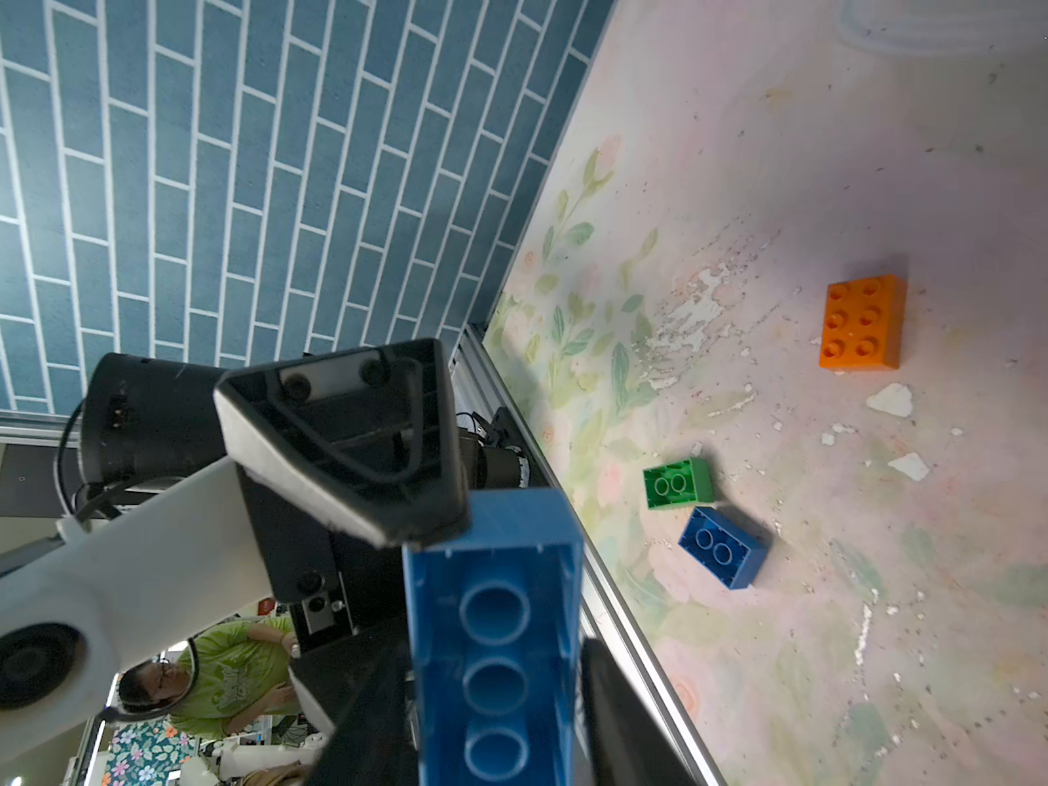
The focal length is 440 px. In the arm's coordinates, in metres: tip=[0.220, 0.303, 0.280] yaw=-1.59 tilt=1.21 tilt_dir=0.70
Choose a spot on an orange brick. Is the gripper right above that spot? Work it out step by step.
Orange brick: pixel (863, 322)
Going straight down, the gripper lands at: (950, 607)
Error right in the picture ≈ 0.003 m
Error up in the picture ≈ 0.143 m
Picture right, in the arm's axes = (cos(yaw), sin(yaw)) = (cos(-1.59), sin(-1.59)) = (-0.019, -1.000)
Picture up, in the arm's axes = (-sin(yaw), cos(yaw)) = (1.000, -0.019)
Move = error right × picture right + error up × picture up = 0.003 × (-0.019, -1.000) + 0.143 × (1.000, -0.019) = (0.143, -0.006) m
Target = tip + move = (0.220, 0.303) + (0.143, -0.006) = (0.363, 0.297) m
Length of the move = √(0.143² + (-0.006)²) = 0.143 m
Lined up (within 0.02 m)? 0.143 ≥ 0.02, so no
